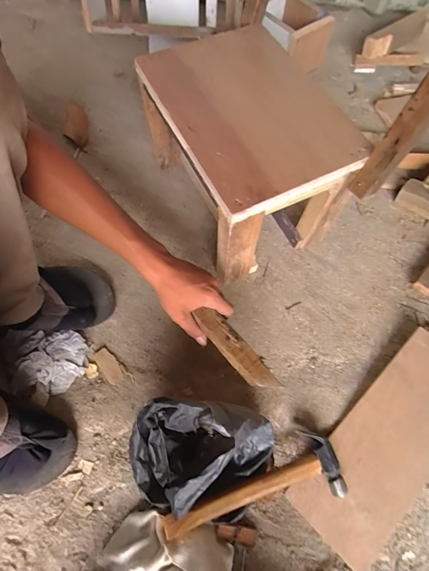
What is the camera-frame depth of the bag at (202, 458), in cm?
40.6
